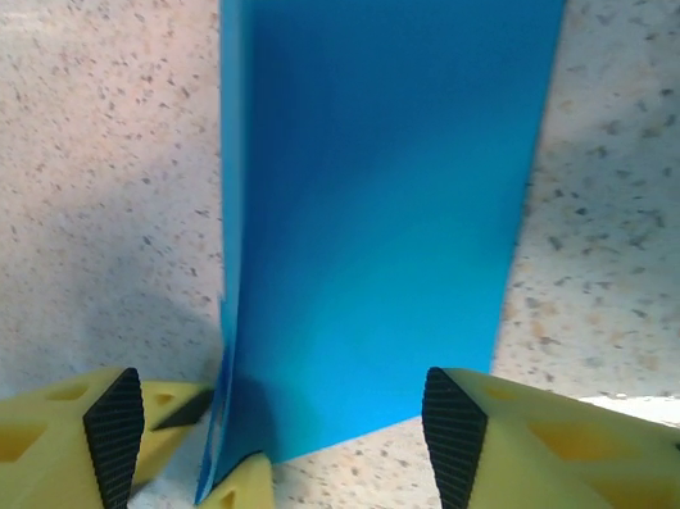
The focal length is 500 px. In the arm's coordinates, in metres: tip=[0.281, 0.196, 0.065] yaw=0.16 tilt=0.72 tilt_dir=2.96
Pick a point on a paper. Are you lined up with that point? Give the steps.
Paper: pixel (390, 216)
Spot straight below the gripper: (414, 296)
Offset right in the picture ~ -0.008 m
Offset up in the picture ~ 0.021 m
Picture right, in the arm's axes = (cos(yaw), sin(yaw)) = (cos(0.16), sin(0.16)) = (0.987, 0.159)
Picture up, in the arm's axes = (-sin(yaw), cos(yaw)) = (-0.159, 0.987)
Move = offset right * picture right + offset up * picture up = -0.008 * (0.987, 0.159) + 0.021 * (-0.159, 0.987) = (-0.011, 0.019) m
Goal = tip + move = (0.281, 0.196) + (-0.011, 0.019) = (0.270, 0.215) m
Distance to move = sqrt((-0.011)**2 + 0.019**2) = 0.022 m
Lined up (within 0.02 m)? 0.022 >= 0.02, so no
